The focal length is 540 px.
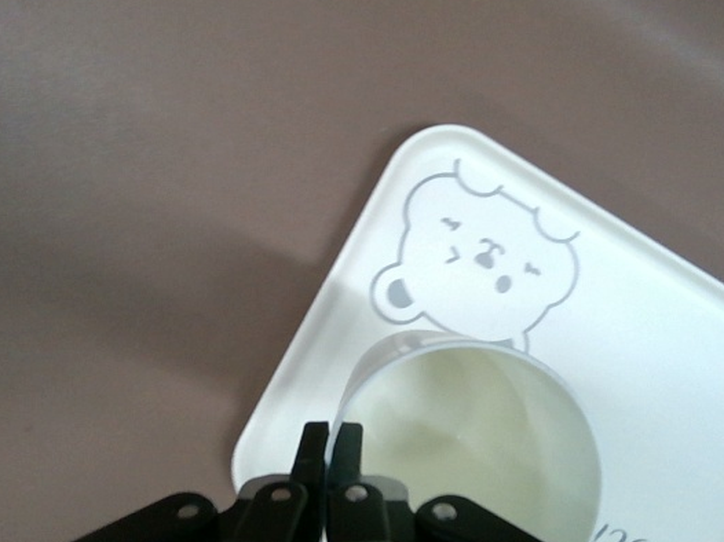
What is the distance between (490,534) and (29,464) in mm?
249

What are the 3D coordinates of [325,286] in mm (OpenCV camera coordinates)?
(-18, 8, 264)

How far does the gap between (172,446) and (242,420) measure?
1.47 inches

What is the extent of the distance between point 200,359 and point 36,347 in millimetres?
77

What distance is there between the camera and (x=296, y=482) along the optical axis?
0.126 metres

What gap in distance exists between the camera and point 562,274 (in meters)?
0.281

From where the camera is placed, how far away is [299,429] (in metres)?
0.269

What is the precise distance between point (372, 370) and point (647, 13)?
9.85 inches

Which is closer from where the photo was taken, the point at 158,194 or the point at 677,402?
the point at 158,194

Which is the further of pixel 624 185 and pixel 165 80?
pixel 624 185

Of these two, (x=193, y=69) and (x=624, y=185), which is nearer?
(x=193, y=69)

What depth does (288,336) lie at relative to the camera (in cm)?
27.1

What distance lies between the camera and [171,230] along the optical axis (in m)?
0.259

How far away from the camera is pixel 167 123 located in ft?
0.834

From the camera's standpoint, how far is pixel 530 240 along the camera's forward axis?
0.909 ft

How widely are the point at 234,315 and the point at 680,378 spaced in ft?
0.812

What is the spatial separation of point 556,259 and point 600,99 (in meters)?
0.088

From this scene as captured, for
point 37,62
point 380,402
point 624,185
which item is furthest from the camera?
point 624,185

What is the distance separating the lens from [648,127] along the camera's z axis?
285mm

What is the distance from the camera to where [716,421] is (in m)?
0.302

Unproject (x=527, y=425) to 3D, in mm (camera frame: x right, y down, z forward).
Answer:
(55, 51, 175)

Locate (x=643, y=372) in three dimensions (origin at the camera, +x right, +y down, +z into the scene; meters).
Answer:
(0.156, 0.056, 0.293)

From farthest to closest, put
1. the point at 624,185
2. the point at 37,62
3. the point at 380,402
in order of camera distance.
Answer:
the point at 624,185
the point at 37,62
the point at 380,402
